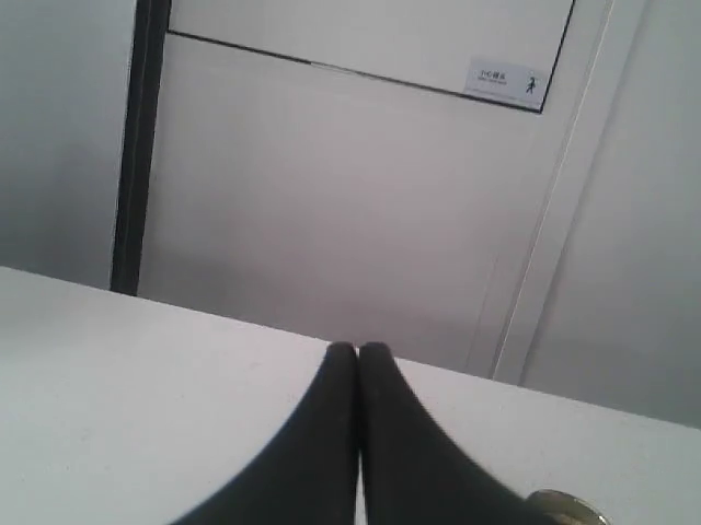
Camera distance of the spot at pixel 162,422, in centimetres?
around 51.8 cm
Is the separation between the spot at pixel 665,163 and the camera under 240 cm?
yes
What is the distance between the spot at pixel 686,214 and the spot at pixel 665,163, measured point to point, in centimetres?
around 11.3 cm
